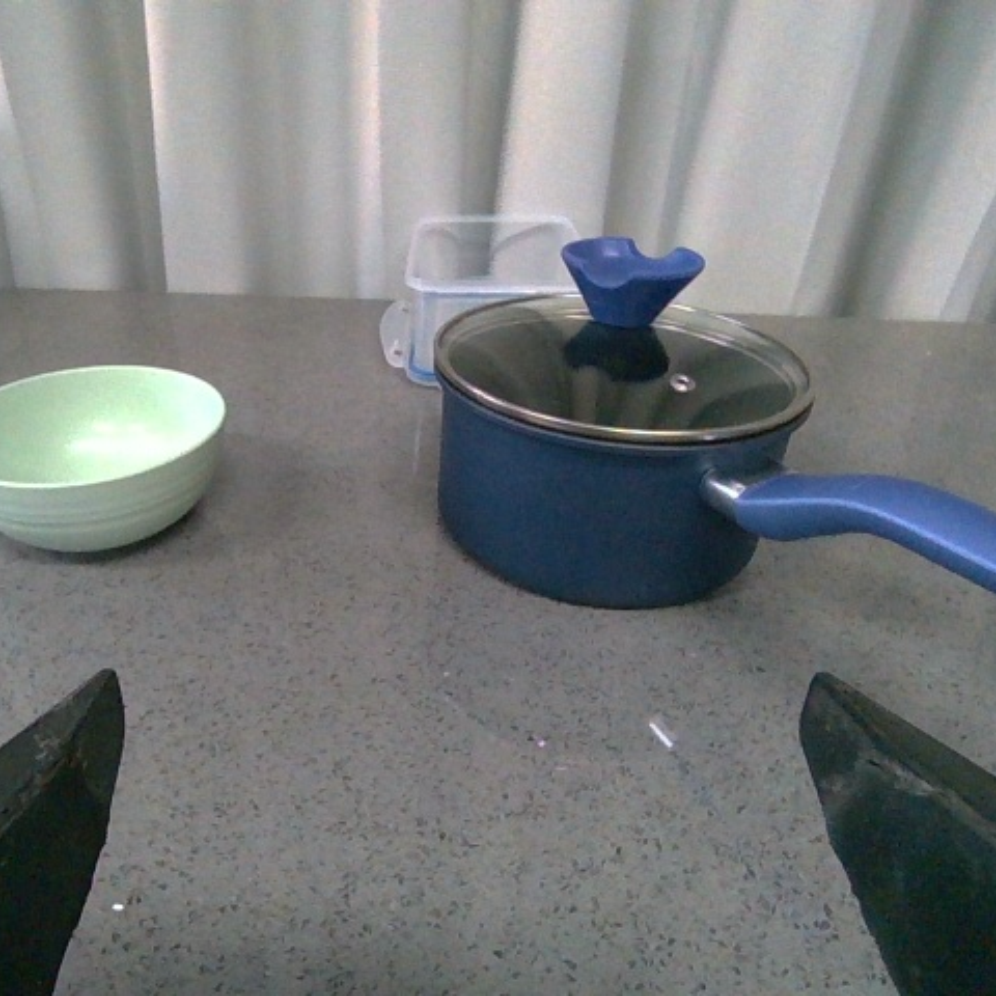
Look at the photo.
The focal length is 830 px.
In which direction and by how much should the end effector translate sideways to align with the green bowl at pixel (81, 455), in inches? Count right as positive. -6.8
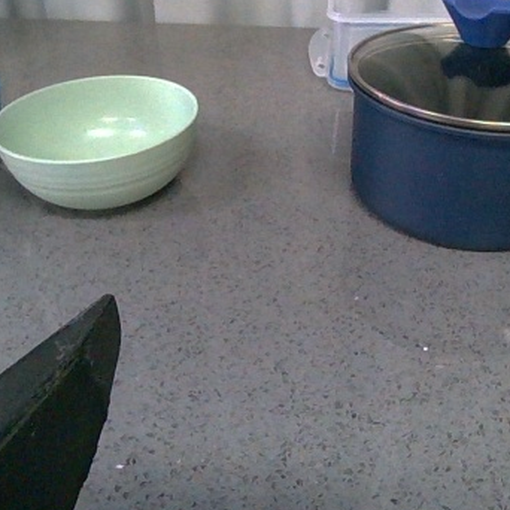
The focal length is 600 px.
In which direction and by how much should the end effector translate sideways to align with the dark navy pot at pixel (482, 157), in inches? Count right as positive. 3.5
